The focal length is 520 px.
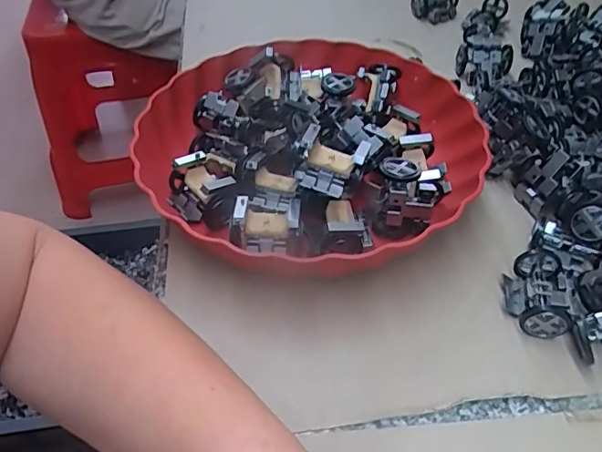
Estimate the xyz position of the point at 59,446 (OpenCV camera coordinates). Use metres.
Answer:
(-0.407, 0.372, 0.880)

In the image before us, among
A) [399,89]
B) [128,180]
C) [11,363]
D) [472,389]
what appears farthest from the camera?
[128,180]

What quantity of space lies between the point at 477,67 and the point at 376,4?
319mm

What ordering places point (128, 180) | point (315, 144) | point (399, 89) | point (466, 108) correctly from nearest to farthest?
1. point (315, 144)
2. point (466, 108)
3. point (399, 89)
4. point (128, 180)

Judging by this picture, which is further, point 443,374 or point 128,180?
point 128,180

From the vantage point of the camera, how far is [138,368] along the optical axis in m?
0.239

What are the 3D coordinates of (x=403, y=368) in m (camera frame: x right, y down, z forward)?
(0.059, 0.082, 0.298)

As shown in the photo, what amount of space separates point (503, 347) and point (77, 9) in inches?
50.51

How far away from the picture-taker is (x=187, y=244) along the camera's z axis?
360 mm

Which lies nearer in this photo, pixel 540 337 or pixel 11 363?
pixel 11 363

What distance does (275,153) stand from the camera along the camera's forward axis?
38.5 centimetres

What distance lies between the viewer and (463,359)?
11.90 inches

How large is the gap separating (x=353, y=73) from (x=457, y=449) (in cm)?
29.8

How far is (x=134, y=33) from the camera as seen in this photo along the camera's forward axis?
115.0 centimetres

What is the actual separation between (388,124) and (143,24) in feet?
2.803

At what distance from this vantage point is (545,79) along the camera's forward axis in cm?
47.2

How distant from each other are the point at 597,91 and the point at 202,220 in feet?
1.106

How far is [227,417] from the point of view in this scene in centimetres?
22.4

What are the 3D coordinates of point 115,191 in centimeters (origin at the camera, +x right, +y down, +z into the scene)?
(-53.6, -9.9, 150.2)

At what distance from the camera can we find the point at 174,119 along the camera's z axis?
465 millimetres

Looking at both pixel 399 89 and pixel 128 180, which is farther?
pixel 128 180

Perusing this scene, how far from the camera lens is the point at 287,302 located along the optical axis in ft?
1.050

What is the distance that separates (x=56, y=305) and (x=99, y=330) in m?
0.032
